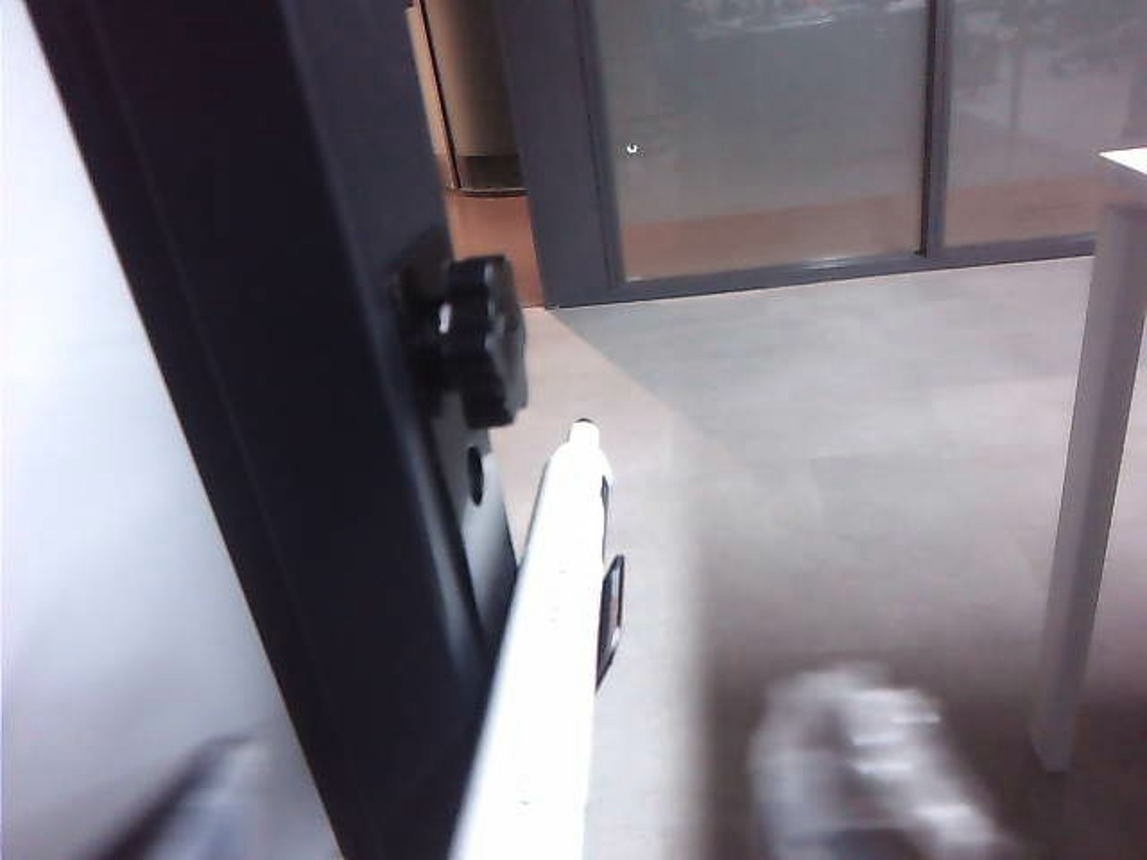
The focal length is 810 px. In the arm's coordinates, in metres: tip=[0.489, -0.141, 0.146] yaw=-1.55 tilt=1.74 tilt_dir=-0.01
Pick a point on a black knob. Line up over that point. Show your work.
Black knob: at (475, 339)
Where the gripper would land: (516, 786)
Gap right in the image ≈ 0.001 m
Gap up in the image ≈ 0.023 m
Image right, in the arm's axes = (cos(yaw), sin(yaw)) = (cos(-1.55), sin(-1.55)) = (0.021, -1.000)
Image up, in the arm's axes = (-sin(yaw), cos(yaw)) = (1.000, 0.021)
Move = gap right × image right + gap up × image up = 0.001 × (0.021, -1.000) + 0.023 × (1.000, 0.021) = (0.023, -0.001) m
Goal = tip + move = (0.489, -0.141) + (0.023, -0.001) = (0.512, -0.142) m
Length of the move = √(0.023² + (-0.001)²) = 0.023 m
Already lined up (within 0.02 m)? 0.023 ≥ 0.02, so no
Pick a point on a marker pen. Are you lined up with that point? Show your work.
Marker pen: at (547, 626)
Where the gripper would land: (516, 786)
Gap right in the image ≈ 0.003 m
Gap up in the image ≈ 0.028 m
Image right, in the arm's axes = (cos(yaw), sin(yaw)) = (cos(-1.55), sin(-1.55)) = (0.021, -1.000)
Image up, in the arm's axes = (-sin(yaw), cos(yaw)) = (1.000, 0.021)
Move = gap right × image right + gap up × image up = 0.003 × (0.021, -1.000) + 0.028 × (1.000, 0.021) = (0.028, -0.002) m
Goal = tip + move = (0.489, -0.141) + (0.028, -0.002) = (0.517, -0.143) m
Length of the move = √(0.028² + (-0.002)²) = 0.028 m
Lined up (within 0.02 m)? 0.028 ≥ 0.02, so no
